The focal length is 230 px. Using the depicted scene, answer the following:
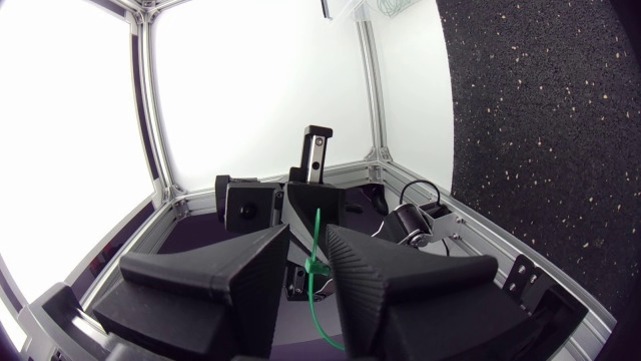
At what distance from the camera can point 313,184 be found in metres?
0.182

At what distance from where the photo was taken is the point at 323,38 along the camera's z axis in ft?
2.166

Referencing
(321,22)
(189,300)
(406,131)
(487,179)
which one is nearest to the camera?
(189,300)

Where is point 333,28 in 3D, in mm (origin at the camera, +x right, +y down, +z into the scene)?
(73, -468, 654)

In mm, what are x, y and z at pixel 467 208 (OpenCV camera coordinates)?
(312, 78, 374)

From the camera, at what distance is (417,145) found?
1.842 feet

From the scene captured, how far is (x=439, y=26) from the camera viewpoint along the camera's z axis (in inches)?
13.58

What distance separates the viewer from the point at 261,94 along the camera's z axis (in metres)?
0.683

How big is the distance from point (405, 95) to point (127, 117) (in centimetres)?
81.2

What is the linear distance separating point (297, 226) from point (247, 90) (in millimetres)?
626

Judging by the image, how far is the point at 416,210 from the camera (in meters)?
0.400

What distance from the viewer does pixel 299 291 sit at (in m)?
0.197

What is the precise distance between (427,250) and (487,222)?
29.4cm

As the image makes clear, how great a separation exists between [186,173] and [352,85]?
2.095 ft

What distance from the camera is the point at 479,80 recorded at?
28.4 centimetres

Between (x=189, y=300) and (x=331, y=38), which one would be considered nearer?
(x=189, y=300)

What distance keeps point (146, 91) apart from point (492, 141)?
0.910 m

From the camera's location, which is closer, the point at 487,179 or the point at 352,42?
the point at 487,179

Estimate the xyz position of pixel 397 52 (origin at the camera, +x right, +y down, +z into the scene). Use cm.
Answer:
(23.7, -32.1, 53.7)

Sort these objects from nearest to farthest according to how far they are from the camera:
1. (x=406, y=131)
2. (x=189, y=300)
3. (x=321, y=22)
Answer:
(x=189, y=300) < (x=406, y=131) < (x=321, y=22)

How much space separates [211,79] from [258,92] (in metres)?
0.165

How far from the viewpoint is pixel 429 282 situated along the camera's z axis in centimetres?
3.7

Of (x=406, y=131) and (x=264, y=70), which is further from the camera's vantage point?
(x=264, y=70)
